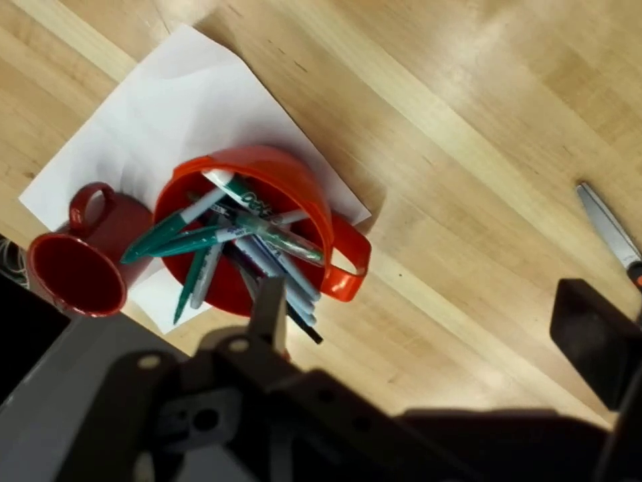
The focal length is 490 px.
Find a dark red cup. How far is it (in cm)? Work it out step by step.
Pixel: (81, 278)
Edge pixels: (57, 306), (126, 194)
Apparent size = √((126 − 57)² + (306 − 194)²) = 132 px
Actual size ≈ 12.1 cm
Depth = focal length × actual size / apparent size = 490 × 12.1 / 132 = 44.9 cm
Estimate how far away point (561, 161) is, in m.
0.359
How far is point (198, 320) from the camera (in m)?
0.548
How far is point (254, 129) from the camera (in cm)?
39.0
